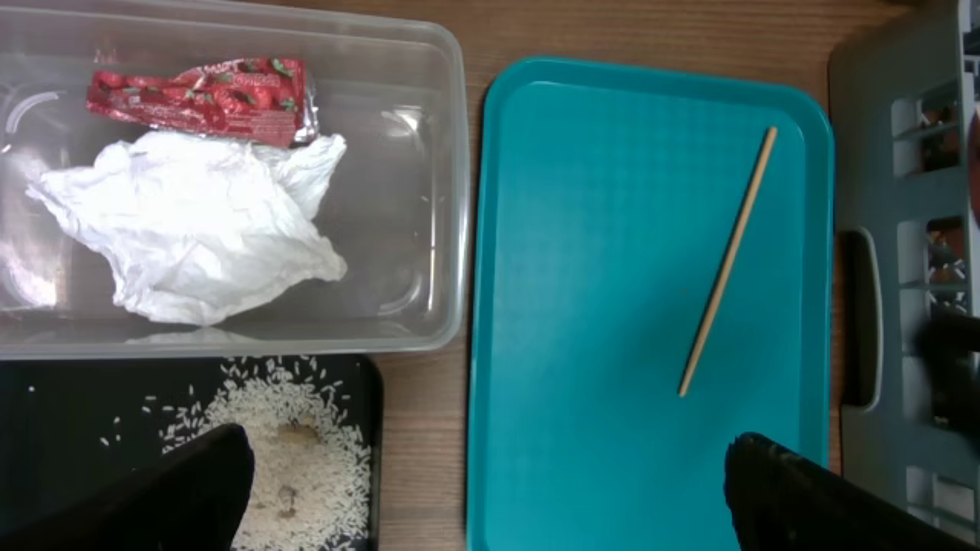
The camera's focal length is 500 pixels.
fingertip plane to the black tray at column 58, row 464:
17.1 centimeters
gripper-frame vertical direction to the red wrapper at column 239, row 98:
up
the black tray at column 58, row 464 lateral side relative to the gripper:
left
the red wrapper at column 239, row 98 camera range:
32.0 centimeters
